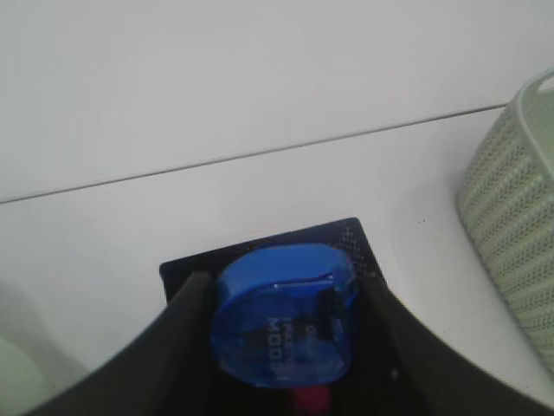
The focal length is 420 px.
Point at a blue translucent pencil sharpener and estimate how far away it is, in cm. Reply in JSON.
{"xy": [281, 325], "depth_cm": 10.1}
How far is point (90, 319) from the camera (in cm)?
21.9
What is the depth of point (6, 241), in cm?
23.1
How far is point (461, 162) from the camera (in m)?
0.307
